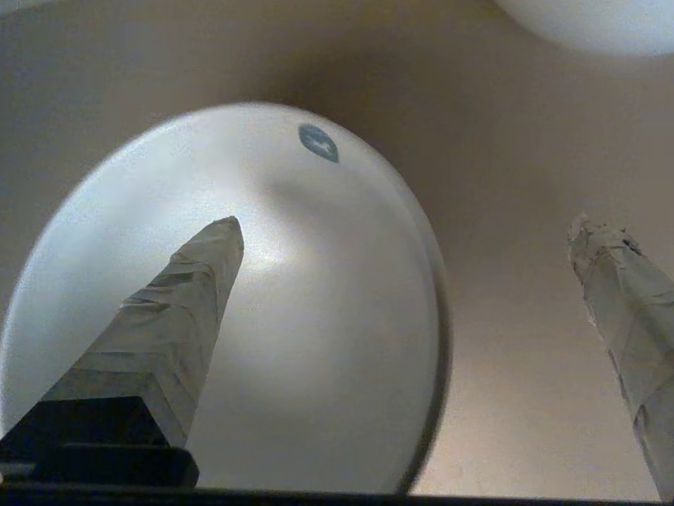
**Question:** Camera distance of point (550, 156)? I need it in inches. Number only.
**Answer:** 6.1

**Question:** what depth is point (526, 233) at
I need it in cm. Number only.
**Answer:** 15.3

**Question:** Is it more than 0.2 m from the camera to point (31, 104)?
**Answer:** yes

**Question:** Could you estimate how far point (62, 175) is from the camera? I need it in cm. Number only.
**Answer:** 22.9

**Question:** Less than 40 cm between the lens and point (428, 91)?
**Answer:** yes

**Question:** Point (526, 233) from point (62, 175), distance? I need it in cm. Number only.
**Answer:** 21.6

